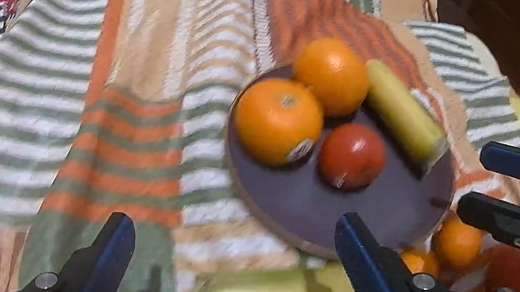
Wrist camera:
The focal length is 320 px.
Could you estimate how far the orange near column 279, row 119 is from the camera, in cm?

Looks like 20.6 cm.

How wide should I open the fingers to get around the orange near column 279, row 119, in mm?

Close to 61 mm.

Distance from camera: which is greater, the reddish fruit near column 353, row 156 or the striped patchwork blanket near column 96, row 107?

Looks like the striped patchwork blanket.

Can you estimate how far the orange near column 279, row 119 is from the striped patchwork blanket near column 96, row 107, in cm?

It's about 14.2 cm.

